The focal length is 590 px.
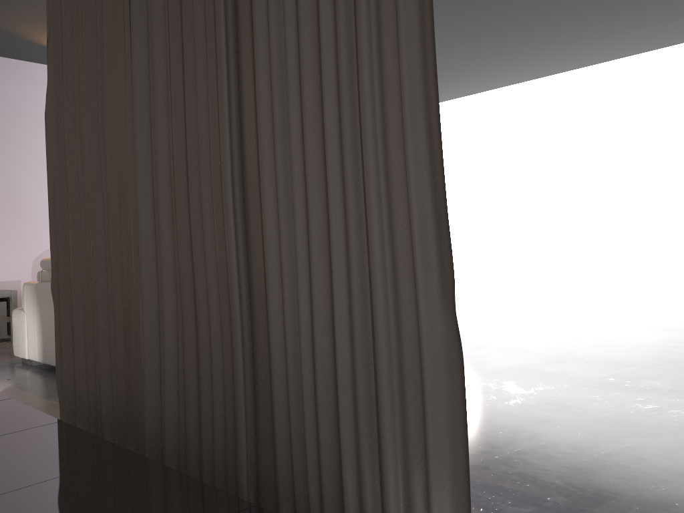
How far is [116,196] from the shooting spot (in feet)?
6.57

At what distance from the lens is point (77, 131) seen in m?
2.22

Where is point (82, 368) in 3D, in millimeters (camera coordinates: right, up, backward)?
(-972, -529, -2216)

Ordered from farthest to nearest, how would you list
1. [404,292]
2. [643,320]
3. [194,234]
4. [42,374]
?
1. [643,320]
2. [42,374]
3. [194,234]
4. [404,292]

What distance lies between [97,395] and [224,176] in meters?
1.08

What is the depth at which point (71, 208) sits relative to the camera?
2244mm

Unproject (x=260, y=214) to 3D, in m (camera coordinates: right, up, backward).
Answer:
(-0.20, 0.03, -1.47)

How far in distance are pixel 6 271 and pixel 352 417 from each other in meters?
6.03

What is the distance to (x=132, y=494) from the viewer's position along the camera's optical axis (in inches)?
51.9

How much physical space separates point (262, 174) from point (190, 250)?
406 mm

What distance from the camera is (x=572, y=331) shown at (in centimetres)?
511

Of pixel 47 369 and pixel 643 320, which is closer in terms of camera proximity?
pixel 47 369

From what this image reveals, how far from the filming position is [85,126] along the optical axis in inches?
84.5

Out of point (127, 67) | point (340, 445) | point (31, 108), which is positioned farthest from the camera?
point (31, 108)

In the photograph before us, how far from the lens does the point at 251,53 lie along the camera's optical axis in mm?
1487

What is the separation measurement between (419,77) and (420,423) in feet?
2.17

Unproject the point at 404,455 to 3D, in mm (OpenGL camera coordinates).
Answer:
(123, -449, -1163)

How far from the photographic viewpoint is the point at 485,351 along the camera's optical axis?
4415 mm

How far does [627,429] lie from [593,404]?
0.40 m

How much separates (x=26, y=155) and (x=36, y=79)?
864mm

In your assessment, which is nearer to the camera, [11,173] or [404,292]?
[404,292]

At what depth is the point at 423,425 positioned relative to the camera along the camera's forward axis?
1.14 m

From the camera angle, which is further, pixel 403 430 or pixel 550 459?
pixel 550 459
